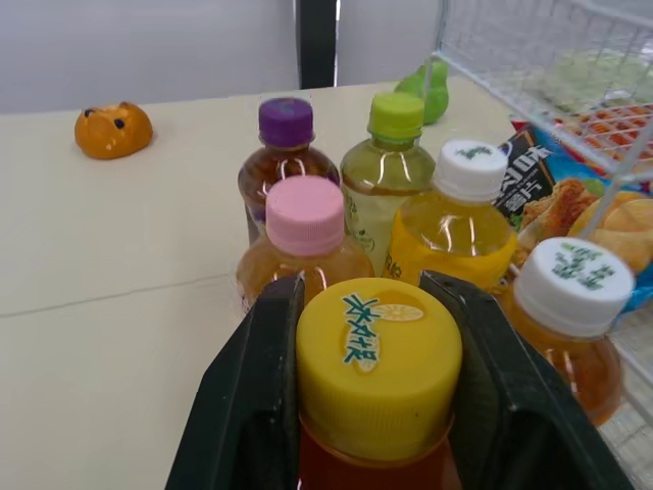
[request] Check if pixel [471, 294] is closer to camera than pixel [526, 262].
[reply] yes
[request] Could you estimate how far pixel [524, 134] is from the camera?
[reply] Roughly 31.3 cm from the viewpoint.
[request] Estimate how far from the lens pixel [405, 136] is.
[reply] Close to 22.2 cm.
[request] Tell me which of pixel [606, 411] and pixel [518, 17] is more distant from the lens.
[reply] Looks like pixel [518, 17].
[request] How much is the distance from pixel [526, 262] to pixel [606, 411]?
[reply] Somewhere around 5.7 cm.
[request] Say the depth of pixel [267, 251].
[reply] It's about 16.5 cm away.
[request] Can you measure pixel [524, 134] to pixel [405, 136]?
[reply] Close to 14.7 cm.
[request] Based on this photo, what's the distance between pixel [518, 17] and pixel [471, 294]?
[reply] Estimated: 22.4 cm.
